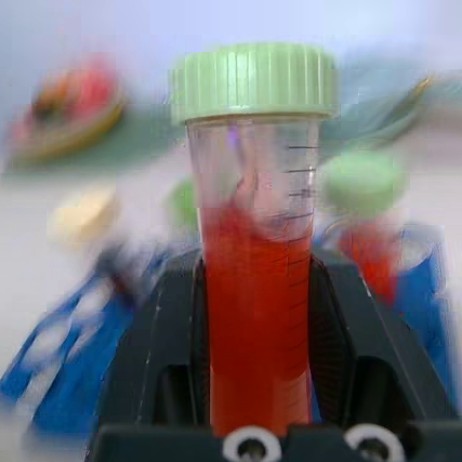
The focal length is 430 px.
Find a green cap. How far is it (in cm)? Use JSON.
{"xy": [249, 78], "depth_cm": 6.9}
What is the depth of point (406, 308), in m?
0.210
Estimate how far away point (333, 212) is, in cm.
17.1
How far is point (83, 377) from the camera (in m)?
0.239
